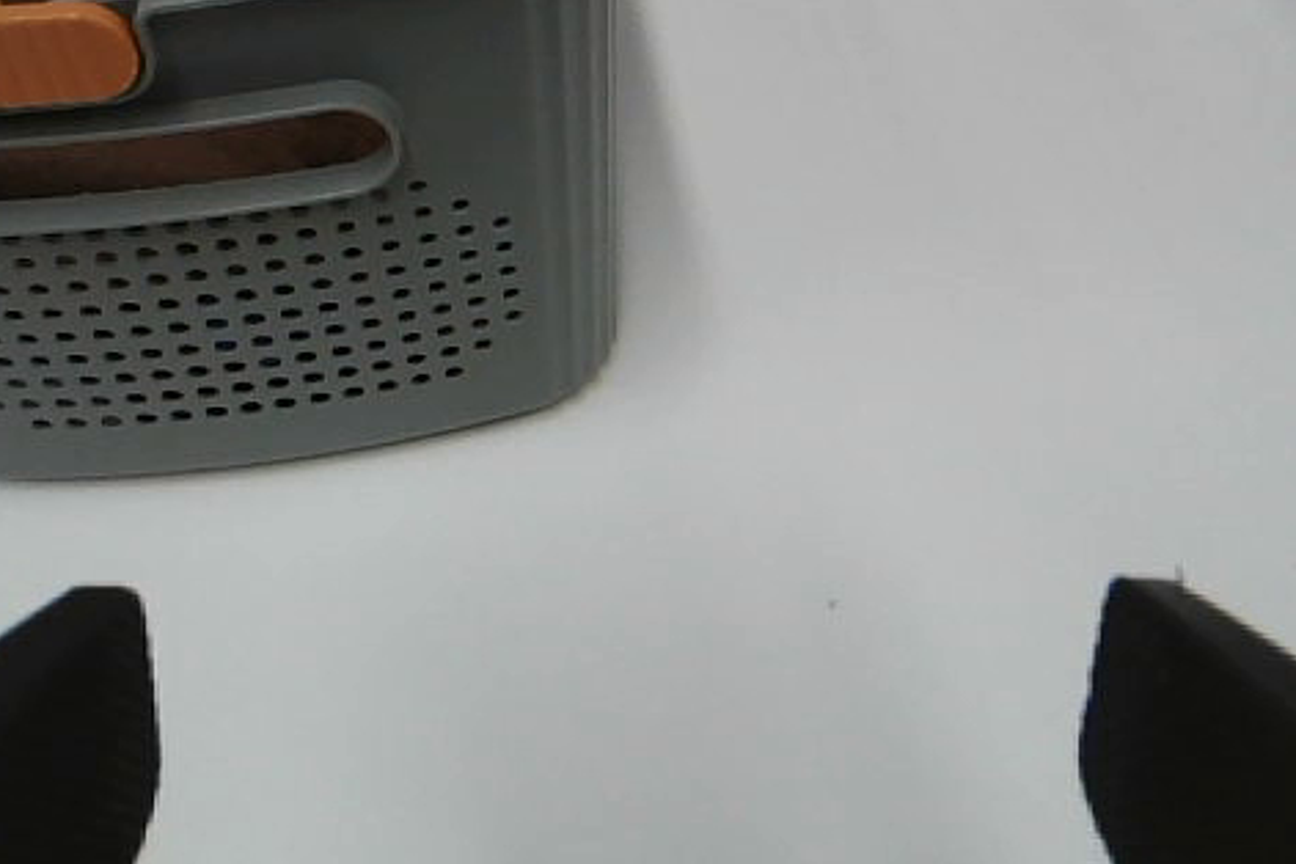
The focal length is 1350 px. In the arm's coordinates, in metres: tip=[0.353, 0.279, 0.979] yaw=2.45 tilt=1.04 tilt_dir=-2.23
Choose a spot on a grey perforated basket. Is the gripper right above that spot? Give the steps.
Grey perforated basket: at (268, 315)
Going straight down, the gripper lands: below the image
Error right in the image ≈ -0.102 m
Error up in the image ≈ 0.188 m
Image right, in the arm's axes = (cos(yaw), sin(yaw)) = (cos(2.45), sin(2.45)) = (-0.770, 0.638)
Image up, in the arm's axes = (-sin(yaw), cos(yaw)) = (-0.638, -0.770)
Move = error right × image right + error up × image up = -0.102 × (-0.770, 0.638) + 0.188 × (-0.638, -0.770) = (-0.041, -0.210) m
New position = tip + move = (0.353, 0.279) + (-0.041, -0.210) = (0.312, 0.069) m
Length of the move = √((-0.041)² + (-0.210)²) = 0.214 m
Lined up (within 0.02 m)? 0.214 ≥ 0.02, so no
